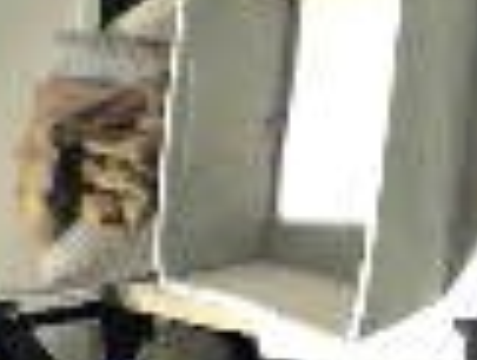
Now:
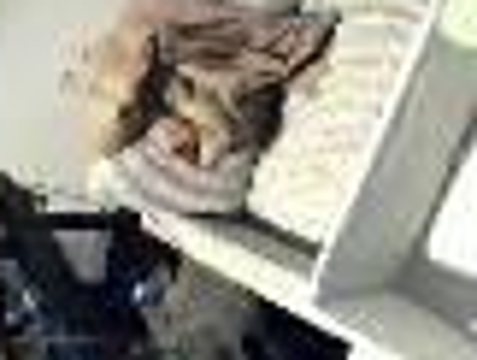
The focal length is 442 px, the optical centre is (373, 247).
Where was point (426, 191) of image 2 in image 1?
[263, 154]
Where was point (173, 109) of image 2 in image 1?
[93, 184]
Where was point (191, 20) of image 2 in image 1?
[91, 103]
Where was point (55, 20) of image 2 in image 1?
out of view
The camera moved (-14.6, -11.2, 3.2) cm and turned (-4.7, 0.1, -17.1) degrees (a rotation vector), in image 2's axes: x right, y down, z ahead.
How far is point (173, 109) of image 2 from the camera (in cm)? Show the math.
Match in image 1: (93, 184)
Lens distortion: too large to triangulate
Estimated depth ≈ 88.5 cm
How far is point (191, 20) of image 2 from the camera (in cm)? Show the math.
Match in image 1: (91, 103)
Lens distortion: too large to triangulate
Estimated depth ≈ 84.7 cm
